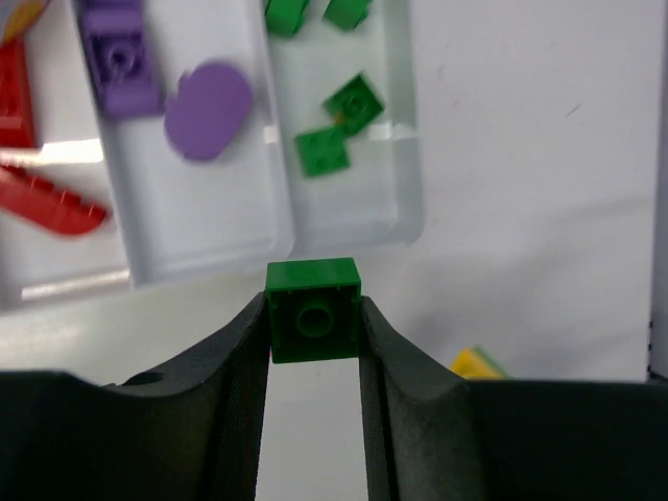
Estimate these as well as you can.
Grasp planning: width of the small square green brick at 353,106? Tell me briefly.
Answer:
To fit around the small square green brick at 353,106, the fingers should spread 3.5 cm.
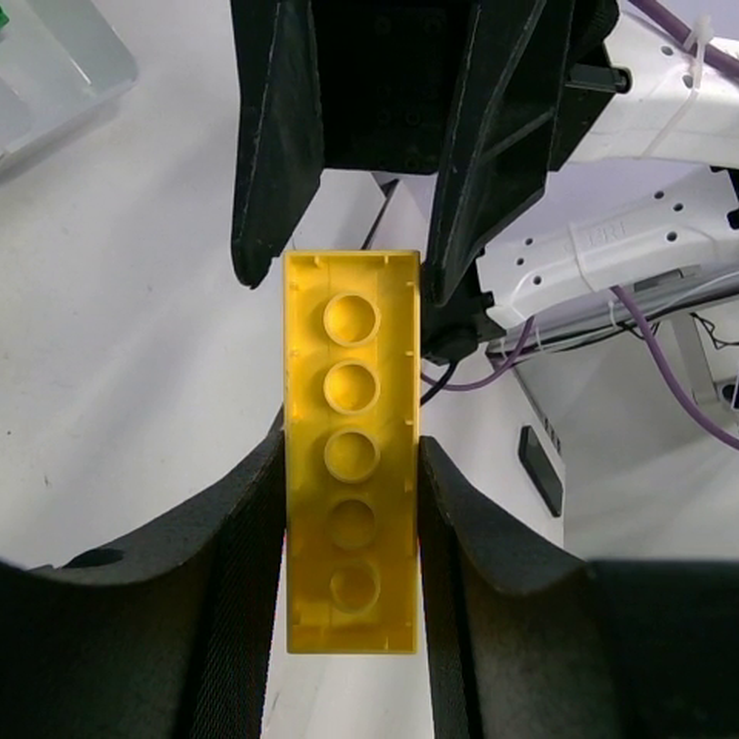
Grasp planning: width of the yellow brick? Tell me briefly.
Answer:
To fit around the yellow brick, the fingers should spread 2.9 cm.
